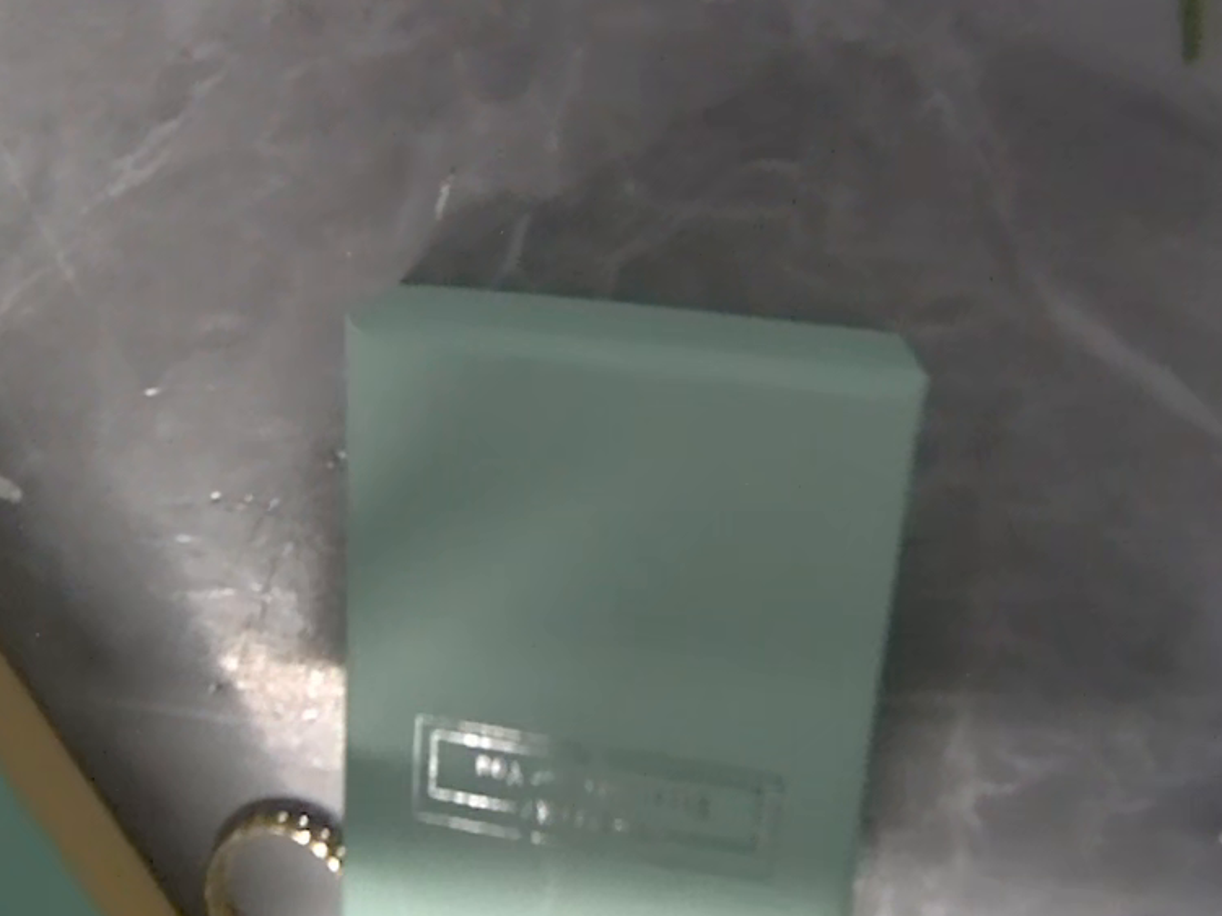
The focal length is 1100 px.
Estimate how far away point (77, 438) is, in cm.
12.6
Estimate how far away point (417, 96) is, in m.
0.111
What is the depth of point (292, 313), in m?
0.118
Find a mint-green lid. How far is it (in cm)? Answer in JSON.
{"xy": [625, 479], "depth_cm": 9.7}
